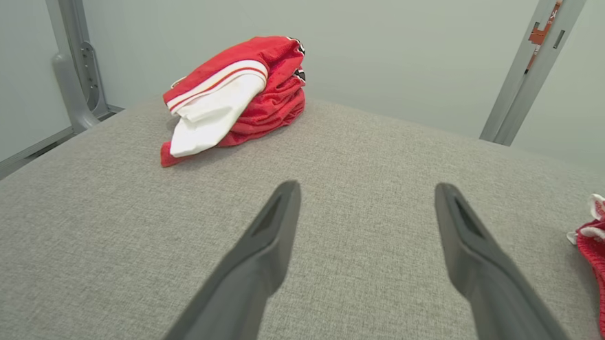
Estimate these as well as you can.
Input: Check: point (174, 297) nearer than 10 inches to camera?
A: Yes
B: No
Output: A
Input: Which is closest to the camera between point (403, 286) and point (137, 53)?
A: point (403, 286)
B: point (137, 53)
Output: A
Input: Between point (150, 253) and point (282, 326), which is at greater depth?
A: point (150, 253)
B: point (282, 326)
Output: A
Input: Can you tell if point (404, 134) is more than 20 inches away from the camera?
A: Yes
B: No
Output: B
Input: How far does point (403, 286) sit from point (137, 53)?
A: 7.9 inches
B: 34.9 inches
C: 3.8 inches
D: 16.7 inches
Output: B
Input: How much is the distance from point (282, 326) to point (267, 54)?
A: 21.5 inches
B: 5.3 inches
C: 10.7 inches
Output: C
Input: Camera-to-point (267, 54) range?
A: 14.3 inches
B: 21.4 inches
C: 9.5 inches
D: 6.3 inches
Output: A
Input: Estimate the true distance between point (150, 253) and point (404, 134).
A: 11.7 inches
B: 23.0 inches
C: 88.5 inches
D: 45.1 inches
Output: A
